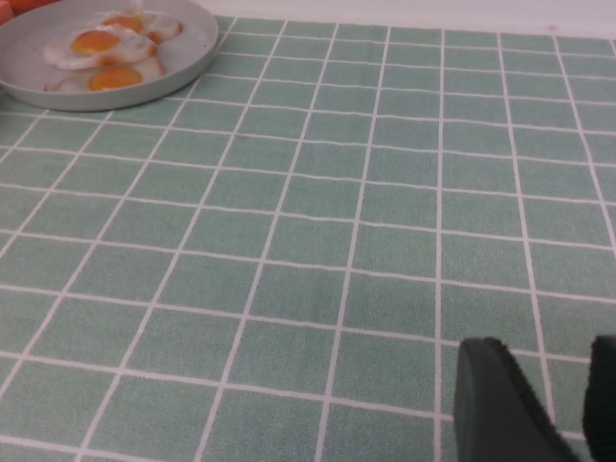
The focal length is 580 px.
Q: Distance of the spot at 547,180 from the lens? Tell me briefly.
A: In camera coordinates, the spot at 547,180 has a depth of 36.7cm.
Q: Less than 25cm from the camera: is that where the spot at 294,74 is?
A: no
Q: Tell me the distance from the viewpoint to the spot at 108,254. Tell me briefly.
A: From the viewpoint of this photo, the spot at 108,254 is 32.6cm away.
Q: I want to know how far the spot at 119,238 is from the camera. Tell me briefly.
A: From where the picture was taken, the spot at 119,238 is about 33.6cm away.
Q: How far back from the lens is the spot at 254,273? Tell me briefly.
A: Along the camera's viewing axis, the spot at 254,273 is 31.4cm out.
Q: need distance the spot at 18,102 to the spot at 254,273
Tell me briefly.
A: Measured point to point, the spot at 18,102 and the spot at 254,273 are 26.3cm apart.
